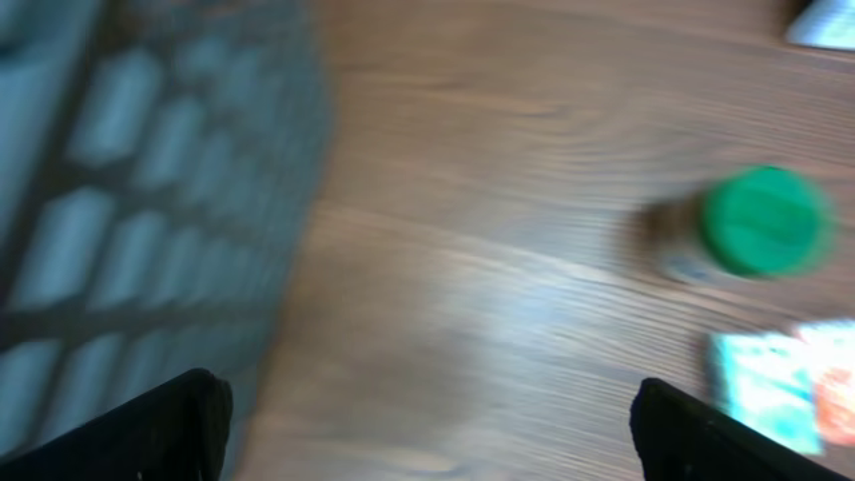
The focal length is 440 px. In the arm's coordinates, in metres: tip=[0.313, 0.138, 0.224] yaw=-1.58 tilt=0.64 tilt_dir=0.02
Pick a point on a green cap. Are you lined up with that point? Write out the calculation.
Green cap: at (767, 207)
Going straight down, the gripper lands at: (432, 343)
Gap right in the picture ≈ 0.193 m
Gap up in the picture ≈ 0.083 m
Picture right, in the arm's axes = (cos(yaw), sin(yaw)) = (cos(-1.58), sin(-1.58)) = (-0.009, -1.000)
Picture up, in the arm's axes = (-sin(yaw), cos(yaw)) = (1.000, -0.009)
Move = gap right × picture right + gap up × picture up = 0.193 × (-0.009, -1.000) + 0.083 × (1.000, -0.009) = (0.081, -0.194) m
Target = tip + move = (0.313, 0.138) + (0.081, -0.194) = (0.394, -0.056) m
Distance to move = √(0.081² + (-0.194)²) = 0.210 m
Lined up (within 0.02 m)? 0.210 ≥ 0.02, so no
